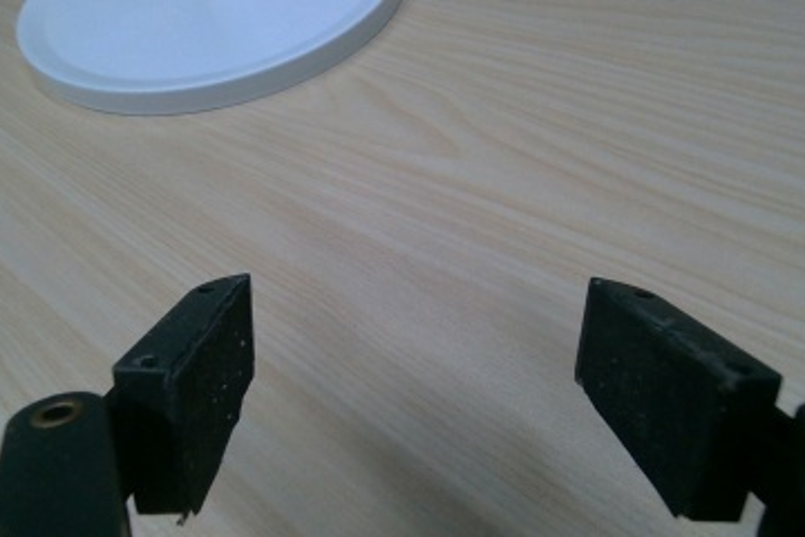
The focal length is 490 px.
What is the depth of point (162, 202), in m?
0.187
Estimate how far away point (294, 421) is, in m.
0.135
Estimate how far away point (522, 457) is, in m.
0.124
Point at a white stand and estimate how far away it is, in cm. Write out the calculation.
Location: (126, 57)
Edge pixels: (25, 57), (345, 57)
Span in pixels = 345 - 25 = 320 px
Actual span: about 15.8 cm
Depth = focal length * actual span / span in pixels = 490 * 15.8 / 320 = 24.2 cm
